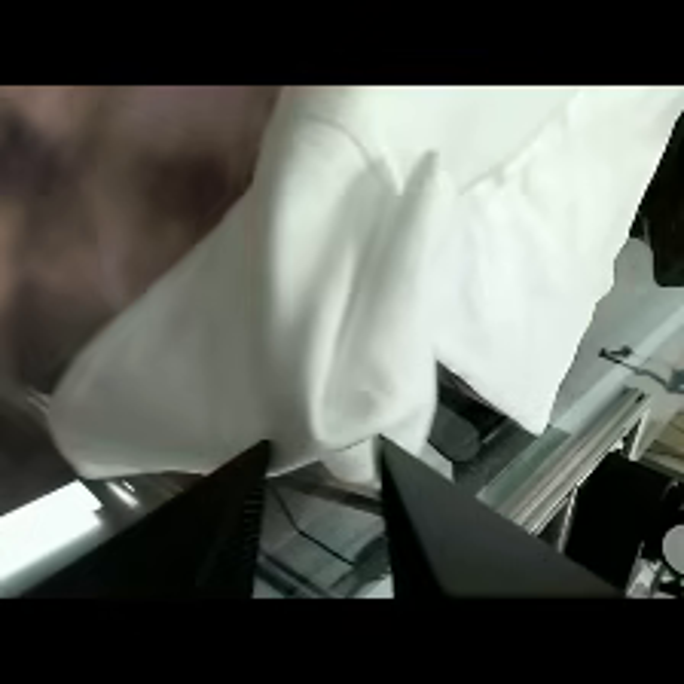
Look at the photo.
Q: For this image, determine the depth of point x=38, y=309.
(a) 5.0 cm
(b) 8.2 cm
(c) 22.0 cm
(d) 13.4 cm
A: c
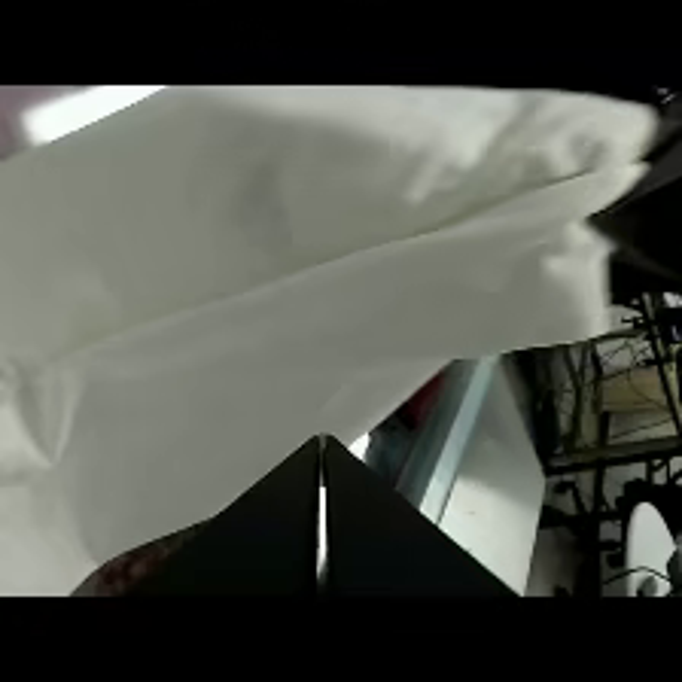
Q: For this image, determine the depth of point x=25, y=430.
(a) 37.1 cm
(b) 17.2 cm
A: a
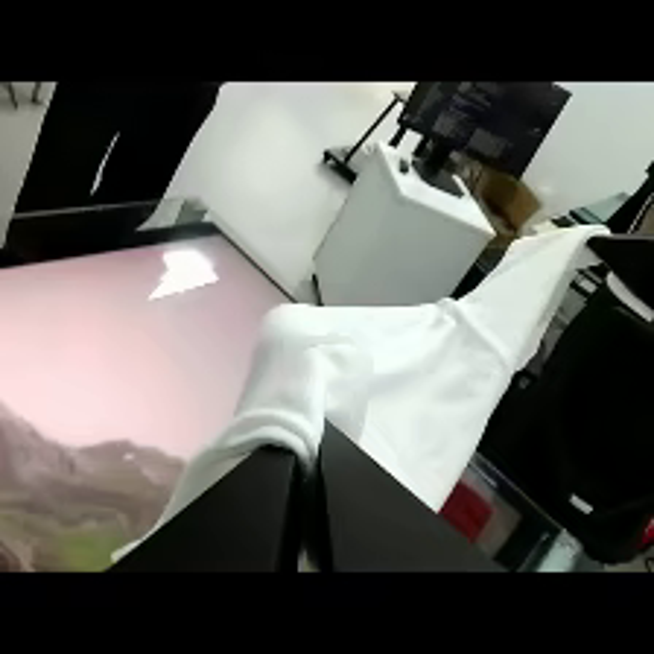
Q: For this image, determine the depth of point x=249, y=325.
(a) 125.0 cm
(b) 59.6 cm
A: a
